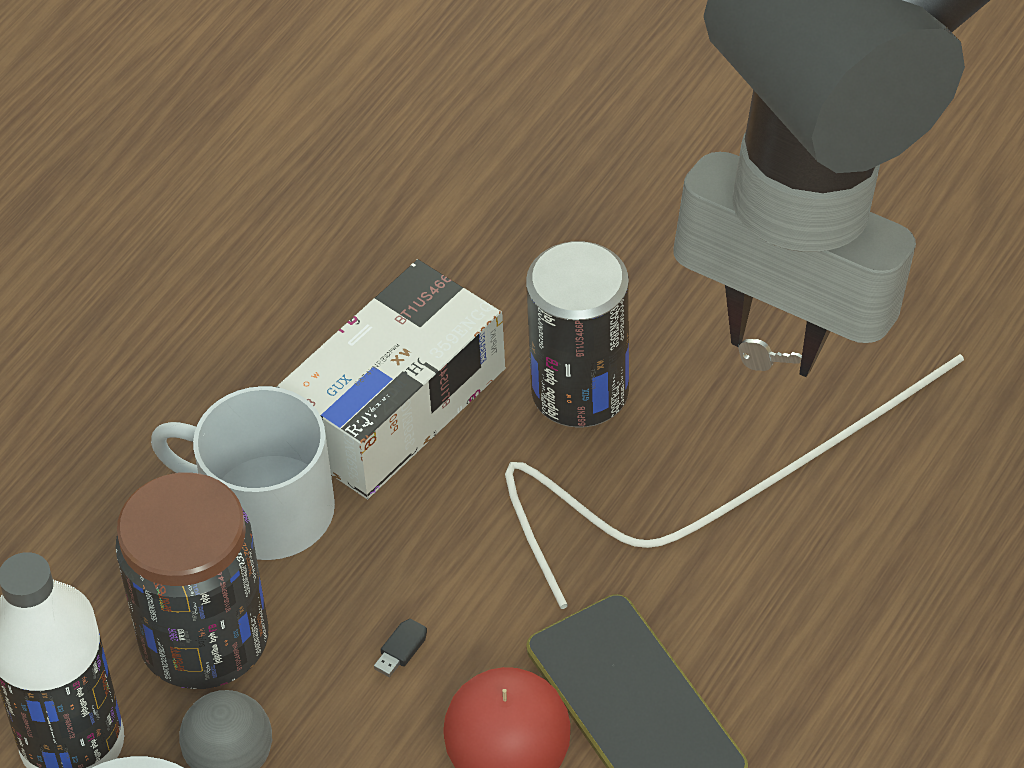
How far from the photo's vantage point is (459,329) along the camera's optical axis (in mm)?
1972

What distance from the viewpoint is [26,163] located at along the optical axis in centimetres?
216.3

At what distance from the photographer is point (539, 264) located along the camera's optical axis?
75.86 inches

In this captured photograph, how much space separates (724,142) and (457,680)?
1.614ft

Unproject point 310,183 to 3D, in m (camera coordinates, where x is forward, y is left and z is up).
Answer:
(2.141, 0.145, 0.144)

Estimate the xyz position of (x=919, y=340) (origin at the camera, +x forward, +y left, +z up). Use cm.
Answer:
(203.3, -27.8, 3.0)

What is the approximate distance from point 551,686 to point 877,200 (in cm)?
49.6

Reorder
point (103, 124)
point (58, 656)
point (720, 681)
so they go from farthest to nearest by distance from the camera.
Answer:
point (103, 124), point (720, 681), point (58, 656)

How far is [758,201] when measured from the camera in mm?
1531

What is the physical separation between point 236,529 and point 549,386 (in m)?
0.271

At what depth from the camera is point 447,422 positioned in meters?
2.001

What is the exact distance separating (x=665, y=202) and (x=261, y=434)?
13.92 inches

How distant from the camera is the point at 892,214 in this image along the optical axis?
6.905 ft

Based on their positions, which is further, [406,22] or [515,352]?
[406,22]

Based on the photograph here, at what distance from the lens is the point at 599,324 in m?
1.911

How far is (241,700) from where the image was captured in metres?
1.812

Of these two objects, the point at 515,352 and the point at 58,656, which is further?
the point at 515,352
